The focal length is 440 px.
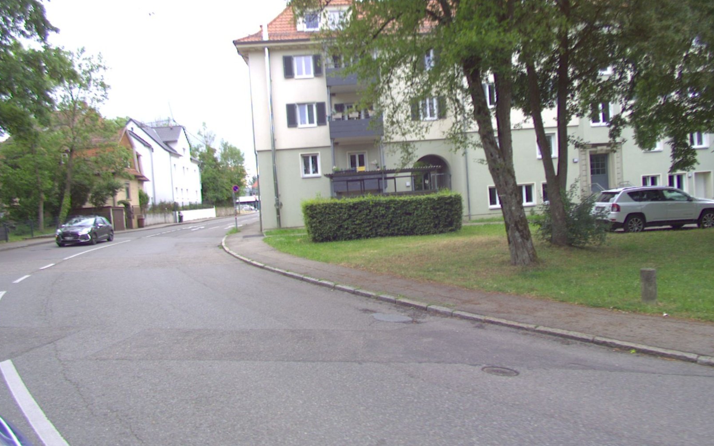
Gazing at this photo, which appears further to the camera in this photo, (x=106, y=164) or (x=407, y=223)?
(x=106, y=164)

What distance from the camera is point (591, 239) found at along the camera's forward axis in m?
11.8

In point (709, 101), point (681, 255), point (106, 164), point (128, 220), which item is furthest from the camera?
point (128, 220)

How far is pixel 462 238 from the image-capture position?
54.4 ft

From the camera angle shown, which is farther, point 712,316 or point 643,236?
point 643,236

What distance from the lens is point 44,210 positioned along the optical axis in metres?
34.0

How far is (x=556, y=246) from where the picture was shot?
469 inches

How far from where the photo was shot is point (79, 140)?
1322 inches

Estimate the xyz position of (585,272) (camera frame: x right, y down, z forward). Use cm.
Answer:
(490, 103, 938)

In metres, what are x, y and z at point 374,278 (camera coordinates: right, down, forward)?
(0.42, 1.26, 10.36)

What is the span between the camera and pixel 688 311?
19.8 feet

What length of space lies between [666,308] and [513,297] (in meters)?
2.24

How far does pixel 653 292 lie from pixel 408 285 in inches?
170

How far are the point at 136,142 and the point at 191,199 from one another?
1145 centimetres

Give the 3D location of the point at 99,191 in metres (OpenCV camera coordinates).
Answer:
(-21.72, -2.55, 37.76)

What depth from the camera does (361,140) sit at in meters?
26.1

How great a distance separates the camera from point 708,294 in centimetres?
672

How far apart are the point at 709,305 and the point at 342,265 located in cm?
824

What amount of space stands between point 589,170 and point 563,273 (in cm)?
1900

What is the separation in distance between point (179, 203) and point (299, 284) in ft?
173

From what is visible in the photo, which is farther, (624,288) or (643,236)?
(643,236)

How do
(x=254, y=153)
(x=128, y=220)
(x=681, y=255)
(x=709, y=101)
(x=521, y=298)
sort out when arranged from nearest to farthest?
(x=521, y=298) → (x=681, y=255) → (x=709, y=101) → (x=254, y=153) → (x=128, y=220)

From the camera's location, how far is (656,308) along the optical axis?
20.8 feet
